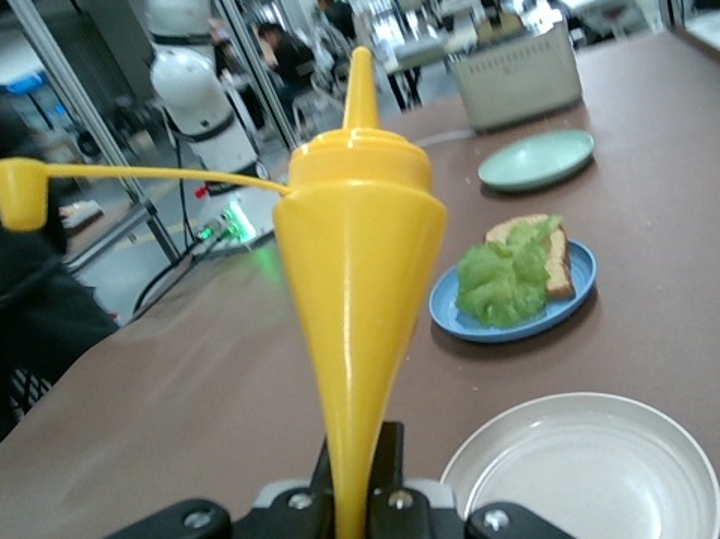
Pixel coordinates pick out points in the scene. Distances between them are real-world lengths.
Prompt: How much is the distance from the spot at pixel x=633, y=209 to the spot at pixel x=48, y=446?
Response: 842mm.

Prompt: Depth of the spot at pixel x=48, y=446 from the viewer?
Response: 817mm.

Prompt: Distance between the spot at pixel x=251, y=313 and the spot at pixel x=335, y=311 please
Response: 817mm.

